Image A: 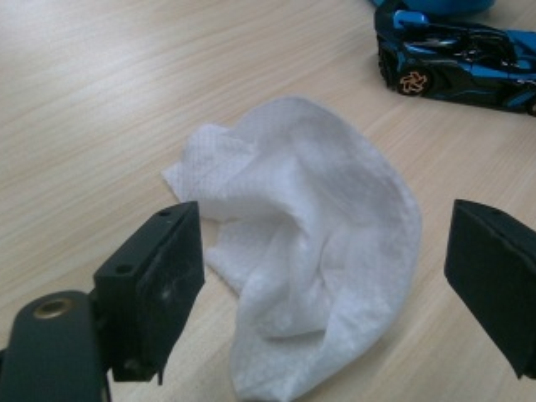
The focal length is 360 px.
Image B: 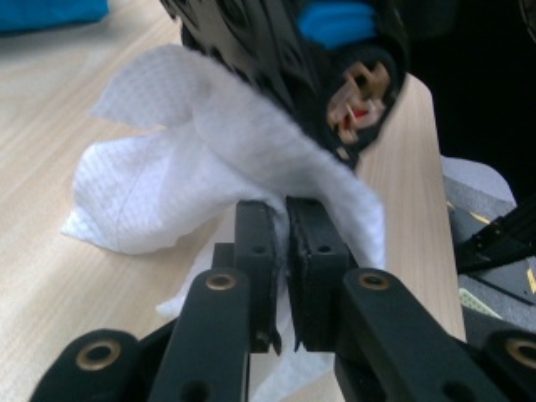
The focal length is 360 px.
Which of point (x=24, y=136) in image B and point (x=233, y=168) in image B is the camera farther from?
point (x=24, y=136) in image B
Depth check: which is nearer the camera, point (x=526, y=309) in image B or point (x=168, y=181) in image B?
point (x=168, y=181) in image B
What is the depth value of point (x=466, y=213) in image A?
90 mm
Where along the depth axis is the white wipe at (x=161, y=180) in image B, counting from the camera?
121 mm
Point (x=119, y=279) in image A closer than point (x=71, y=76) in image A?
yes
